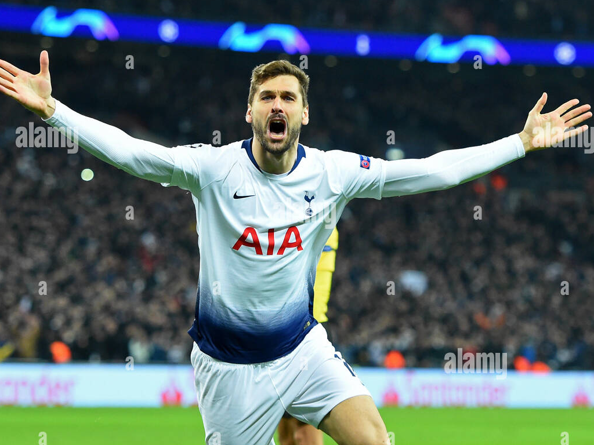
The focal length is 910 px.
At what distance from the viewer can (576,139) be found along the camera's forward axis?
29.8m

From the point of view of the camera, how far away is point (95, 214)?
81.7ft

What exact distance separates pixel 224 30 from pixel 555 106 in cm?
1228

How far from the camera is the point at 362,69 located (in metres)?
31.6

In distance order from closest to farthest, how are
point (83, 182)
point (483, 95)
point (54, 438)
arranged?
point (54, 438) → point (83, 182) → point (483, 95)

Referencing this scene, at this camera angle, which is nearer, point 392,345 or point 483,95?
point 392,345

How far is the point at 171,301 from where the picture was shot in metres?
22.3

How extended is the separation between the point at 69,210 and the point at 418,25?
12838mm

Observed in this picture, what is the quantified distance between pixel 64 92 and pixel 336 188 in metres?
24.9

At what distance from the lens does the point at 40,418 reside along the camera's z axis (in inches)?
601

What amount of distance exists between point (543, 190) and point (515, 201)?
1.40m

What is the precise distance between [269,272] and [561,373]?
1675 centimetres

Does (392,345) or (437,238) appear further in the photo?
(437,238)

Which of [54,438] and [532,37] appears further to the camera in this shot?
[532,37]

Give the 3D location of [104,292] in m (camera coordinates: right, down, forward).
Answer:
(-4.66, 1.69, 21.95)

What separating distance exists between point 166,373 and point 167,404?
2.12 feet

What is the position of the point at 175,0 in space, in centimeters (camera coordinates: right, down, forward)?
(-378, -692, 2847)

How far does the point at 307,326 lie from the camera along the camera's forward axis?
234 inches

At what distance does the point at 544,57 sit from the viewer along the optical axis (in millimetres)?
29687

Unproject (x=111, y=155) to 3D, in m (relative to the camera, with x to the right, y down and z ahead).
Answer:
(-1.08, -0.39, 5.28)

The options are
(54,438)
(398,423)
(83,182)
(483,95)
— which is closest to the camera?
(54,438)

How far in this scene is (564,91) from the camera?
33459 mm

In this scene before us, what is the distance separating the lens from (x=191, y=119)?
98.0ft
